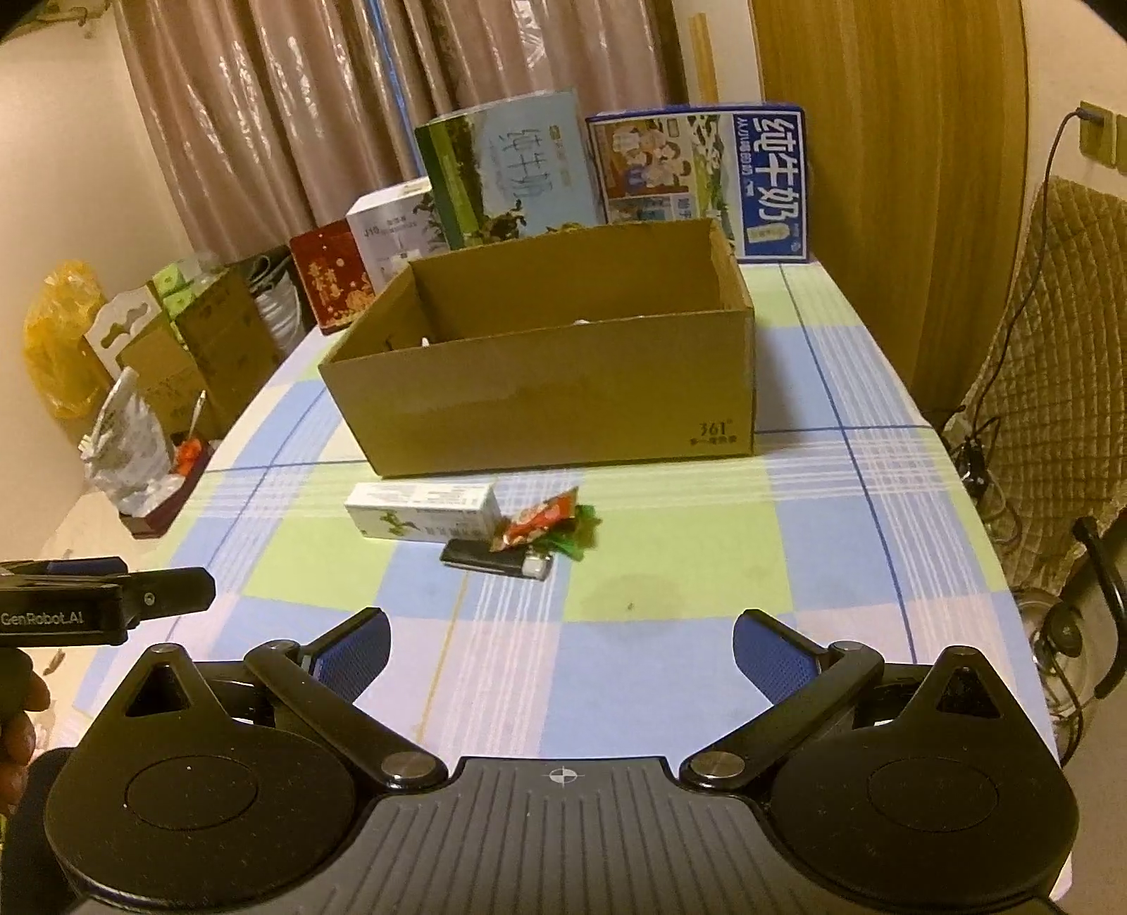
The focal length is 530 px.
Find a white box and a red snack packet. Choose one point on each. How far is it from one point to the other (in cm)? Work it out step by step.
White box: at (436, 512), depth ≈ 38.4 cm
Red snack packet: at (537, 519), depth ≈ 36.8 cm
Difference across the image ≈ 7.7 cm
Depth difference = 38.4 - 36.8 = 1.6 cm
Straight-line distance = sqrt(difference across the image^2 + depth difference^2) = sqrt(7.7^2 + 1.6^2) = 7.9 cm
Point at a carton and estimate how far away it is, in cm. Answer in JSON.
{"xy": [608, 341], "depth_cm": 34.5}
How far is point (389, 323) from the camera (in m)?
0.49
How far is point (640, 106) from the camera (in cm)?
122.5
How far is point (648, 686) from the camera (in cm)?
29.0
